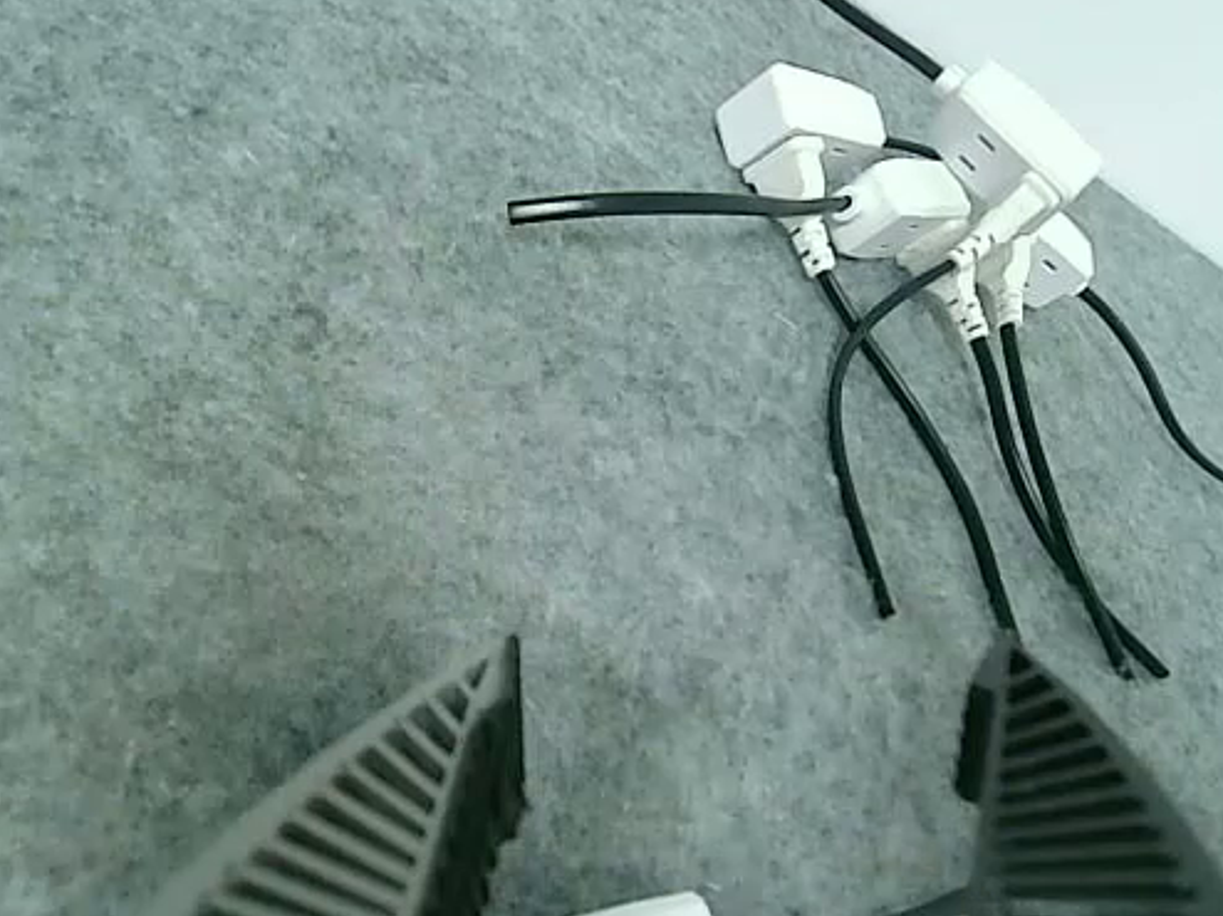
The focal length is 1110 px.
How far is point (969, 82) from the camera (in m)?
0.349
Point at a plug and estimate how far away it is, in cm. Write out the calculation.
Position in the image: (909, 209)
Endpoints: (889, 256), (912, 159)
Apparent size = √((912 - 889)² + (256 - 159)²) = 100 px
True size ≈ 3.1 cm
Depth = focal length × true size / apparent size = 1110 × 3.1 / 100 = 34.4 cm
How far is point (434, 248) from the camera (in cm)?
25.4
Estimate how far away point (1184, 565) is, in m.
0.414
